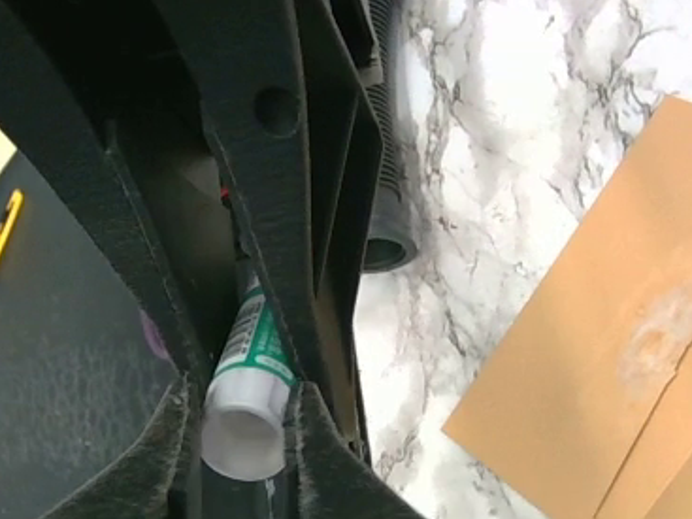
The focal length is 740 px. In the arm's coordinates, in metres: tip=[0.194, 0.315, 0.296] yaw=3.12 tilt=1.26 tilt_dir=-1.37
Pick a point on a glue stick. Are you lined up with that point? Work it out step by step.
Glue stick: pixel (249, 380)
Going straight down, the gripper lands at: (607, 481)
Error right in the picture ≈ 0.000 m
Error up in the picture ≈ 0.003 m
Picture right, in the arm's axes = (cos(yaw), sin(yaw)) = (cos(3.12), sin(3.12)) = (-1.000, 0.022)
Picture up, in the arm's axes = (-sin(yaw), cos(yaw)) = (-0.022, -1.000)
Move = error right * picture right + error up * picture up = 0.000 * (-1.000, 0.022) + 0.003 * (-0.022, -1.000) = (0.000, -0.003) m
Goal = tip + move = (0.194, 0.315) + (0.000, -0.003) = (0.194, 0.312) m
Distance to move = sqrt(0.000^2 + (-0.003)^2) = 0.003 m
Lined up (within 0.02 m)? 0.003 < 0.02, so yes
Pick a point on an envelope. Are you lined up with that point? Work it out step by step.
Envelope: pixel (677, 351)
Going straight down, the gripper lands at: (607, 481)
Error right in the picture ≈ 0.042 m
Error up in the picture ≈ 0.059 m
Picture right, in the arm's axes = (cos(yaw), sin(yaw)) = (cos(3.12), sin(3.12)) = (-1.000, 0.022)
Picture up, in the arm's axes = (-sin(yaw), cos(yaw)) = (-0.022, -1.000)
Move = error right * picture right + error up * picture up = 0.042 * (-1.000, 0.022) + 0.059 * (-0.022, -1.000) = (-0.043, -0.058) m
Goal = tip + move = (0.194, 0.315) + (-0.043, -0.058) = (0.151, 0.257) m
Distance to move = sqrt((-0.043)^2 + (-0.058)^2) = 0.072 m
Lined up (within 0.02 m)? 0.072 >= 0.02, so no
